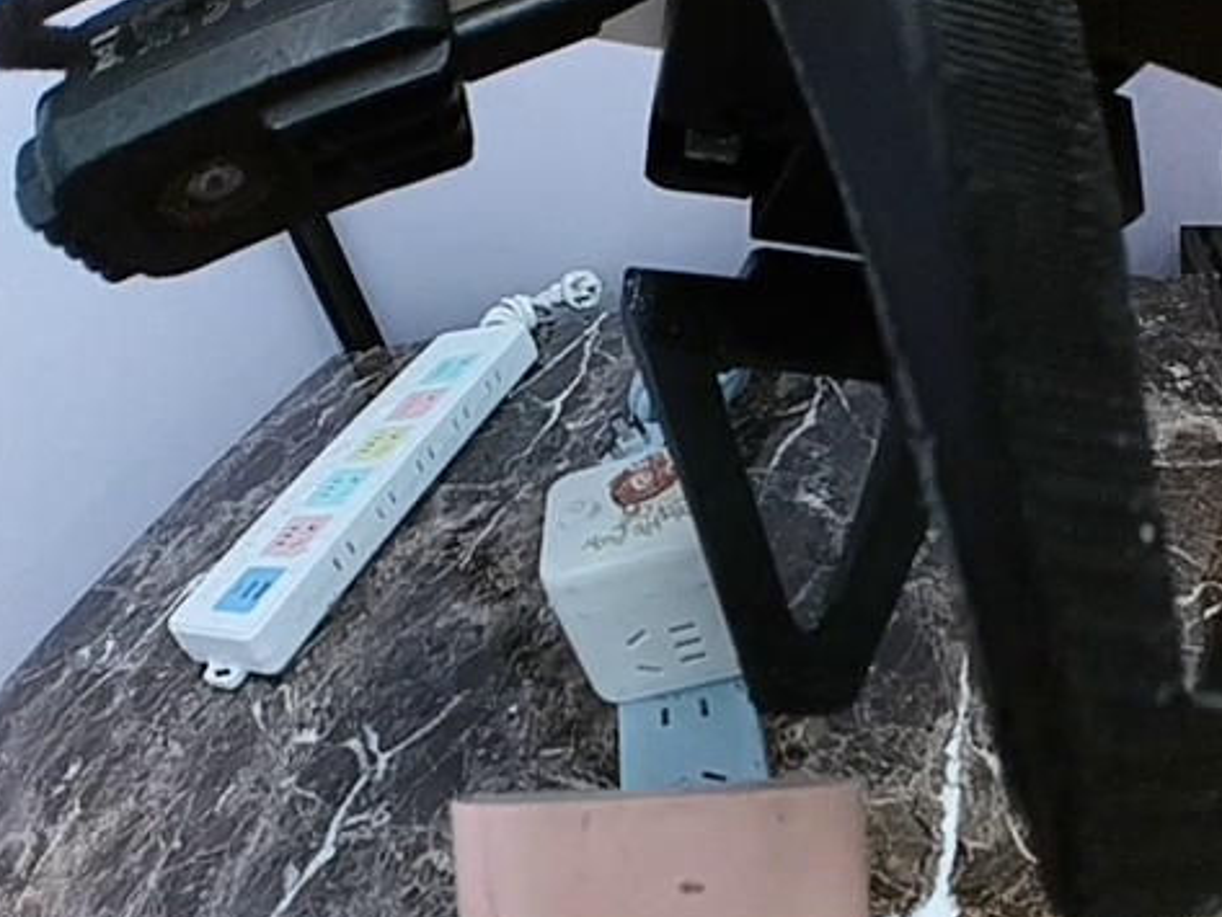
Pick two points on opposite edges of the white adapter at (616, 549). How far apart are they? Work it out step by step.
Real size ≈ 7.5 cm
Endpoints: (591, 471), (664, 694)
Size in the image = sqrt((664 - 591)^2 + (694 - 471)^2) = 235 px
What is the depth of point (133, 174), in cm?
8.1
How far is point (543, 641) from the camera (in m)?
0.364
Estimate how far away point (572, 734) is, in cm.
31.9
